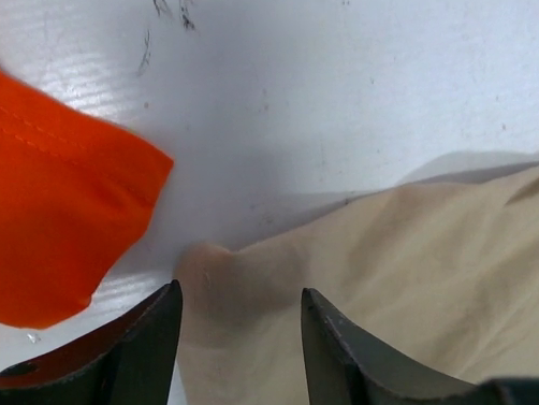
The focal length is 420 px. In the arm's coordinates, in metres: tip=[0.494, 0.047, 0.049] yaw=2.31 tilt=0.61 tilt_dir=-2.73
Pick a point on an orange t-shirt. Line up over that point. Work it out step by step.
Orange t-shirt: at (2, 211)
Where the gripper would land: (227, 264)
Gap right in the image ≈ -0.072 m
Gap up in the image ≈ 0.033 m
Image right, in the arm's axes = (cos(yaw), sin(yaw)) = (cos(2.31), sin(2.31)) = (-0.674, 0.739)
Image up, in the arm's axes = (-sin(yaw), cos(yaw)) = (-0.739, -0.674)
Move = gap right × image right + gap up × image up = -0.072 × (-0.674, 0.739) + 0.033 × (-0.739, -0.674) = (0.024, -0.075) m
New position = tip + move = (0.494, 0.047) + (0.024, -0.075) = (0.518, -0.028) m
Distance to move = √(0.024² + (-0.075)²) = 0.079 m
Lined up before moving (within 0.02 m)? 0.079 ≥ 0.02, so no
